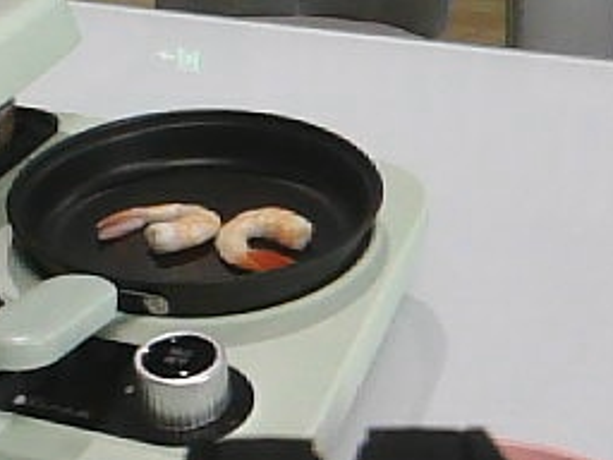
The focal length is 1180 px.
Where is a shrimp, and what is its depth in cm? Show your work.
Position in the image: (278, 226)
Edge pixels: (216, 238), (310, 238)
Apparent size = 310 − 216 = 94 px
Real size ≈ 4.0 cm
Depth = focal length × real size ÷ apparent size = 1180 × 4.0 ÷ 94 = 50.2 cm
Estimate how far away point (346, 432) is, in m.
0.495
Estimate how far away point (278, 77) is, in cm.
84.4
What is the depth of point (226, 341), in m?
0.449
